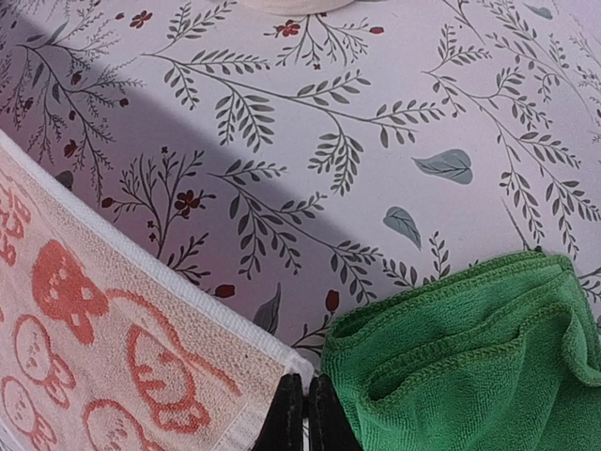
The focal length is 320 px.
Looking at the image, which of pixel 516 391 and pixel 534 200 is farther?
pixel 534 200

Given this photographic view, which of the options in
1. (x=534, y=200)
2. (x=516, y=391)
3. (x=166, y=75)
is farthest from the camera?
(x=166, y=75)

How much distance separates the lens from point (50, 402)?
142 millimetres

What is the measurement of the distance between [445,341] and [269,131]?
0.13 m

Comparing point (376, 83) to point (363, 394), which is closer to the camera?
point (363, 394)

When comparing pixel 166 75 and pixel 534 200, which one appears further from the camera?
pixel 166 75

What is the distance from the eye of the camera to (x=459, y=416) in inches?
4.46

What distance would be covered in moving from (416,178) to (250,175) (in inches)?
3.16

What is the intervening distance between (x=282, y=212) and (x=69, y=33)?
231 millimetres

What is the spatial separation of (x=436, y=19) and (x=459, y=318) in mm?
171

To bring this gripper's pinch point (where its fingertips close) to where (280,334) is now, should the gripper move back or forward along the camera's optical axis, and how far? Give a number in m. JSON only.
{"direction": "forward", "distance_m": 0.049}

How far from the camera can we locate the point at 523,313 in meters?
0.12

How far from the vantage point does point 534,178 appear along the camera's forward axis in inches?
5.63

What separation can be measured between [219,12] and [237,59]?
44 mm

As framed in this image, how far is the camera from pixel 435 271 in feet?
0.46

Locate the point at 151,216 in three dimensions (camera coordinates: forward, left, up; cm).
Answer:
(15.3, 7.8, 0.4)

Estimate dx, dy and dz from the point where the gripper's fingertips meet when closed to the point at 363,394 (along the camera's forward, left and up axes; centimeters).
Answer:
(2.1, -2.3, -1.6)

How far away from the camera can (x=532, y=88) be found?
14.9 centimetres

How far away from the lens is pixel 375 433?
117mm

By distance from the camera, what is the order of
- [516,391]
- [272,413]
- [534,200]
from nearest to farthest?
[272,413] < [516,391] < [534,200]

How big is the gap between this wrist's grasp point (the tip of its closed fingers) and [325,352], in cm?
2.8

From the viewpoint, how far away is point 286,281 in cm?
14.5

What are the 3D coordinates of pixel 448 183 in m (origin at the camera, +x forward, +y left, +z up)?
(0.146, -0.072, 0.020)

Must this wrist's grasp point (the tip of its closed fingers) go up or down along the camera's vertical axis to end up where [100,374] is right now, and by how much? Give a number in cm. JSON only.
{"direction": "down", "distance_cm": 3.8}

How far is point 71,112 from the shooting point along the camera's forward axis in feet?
0.54

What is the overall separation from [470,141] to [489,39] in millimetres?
79

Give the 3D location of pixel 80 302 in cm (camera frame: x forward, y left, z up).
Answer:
(15.9, 13.5, -4.8)
